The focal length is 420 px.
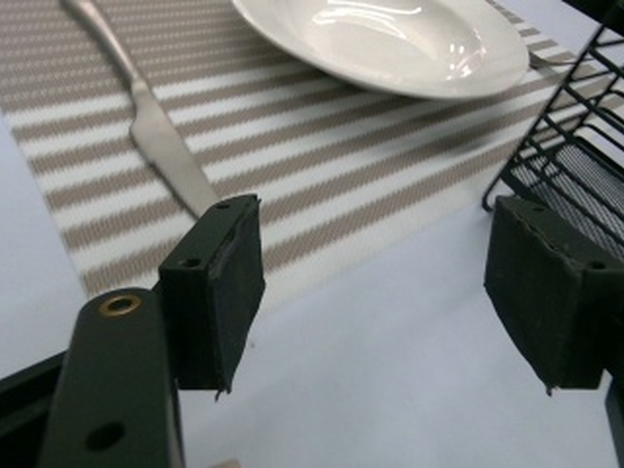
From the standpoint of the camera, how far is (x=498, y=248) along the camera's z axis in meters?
0.099

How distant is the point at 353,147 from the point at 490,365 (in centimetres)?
13.5

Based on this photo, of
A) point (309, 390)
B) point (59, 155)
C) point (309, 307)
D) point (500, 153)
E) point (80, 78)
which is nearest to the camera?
point (309, 390)

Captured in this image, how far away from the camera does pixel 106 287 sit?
163 millimetres

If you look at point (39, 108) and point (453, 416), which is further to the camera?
point (39, 108)

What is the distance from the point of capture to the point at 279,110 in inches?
9.79

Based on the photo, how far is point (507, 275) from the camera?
94mm

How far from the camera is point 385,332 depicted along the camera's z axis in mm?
169

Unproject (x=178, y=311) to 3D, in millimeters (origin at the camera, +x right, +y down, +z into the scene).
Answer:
(-24, 14, 79)

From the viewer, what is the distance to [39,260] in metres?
0.166

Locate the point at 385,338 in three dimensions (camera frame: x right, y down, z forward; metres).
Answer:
(0.030, 0.042, 0.167)

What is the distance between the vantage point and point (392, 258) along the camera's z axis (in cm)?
19.4

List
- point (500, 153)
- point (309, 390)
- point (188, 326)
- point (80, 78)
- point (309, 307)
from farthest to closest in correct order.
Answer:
1. point (500, 153)
2. point (80, 78)
3. point (309, 307)
4. point (309, 390)
5. point (188, 326)

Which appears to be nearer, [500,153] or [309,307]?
[309,307]

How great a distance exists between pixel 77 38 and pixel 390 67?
19.5cm

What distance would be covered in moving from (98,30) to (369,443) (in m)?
0.277

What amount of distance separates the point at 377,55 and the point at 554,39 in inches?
9.15

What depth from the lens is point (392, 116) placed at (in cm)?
26.5

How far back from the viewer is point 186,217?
189mm

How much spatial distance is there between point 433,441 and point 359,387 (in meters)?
0.032

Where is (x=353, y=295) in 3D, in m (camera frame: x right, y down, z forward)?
(0.018, 0.026, 0.178)

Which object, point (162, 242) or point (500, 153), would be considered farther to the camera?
point (500, 153)
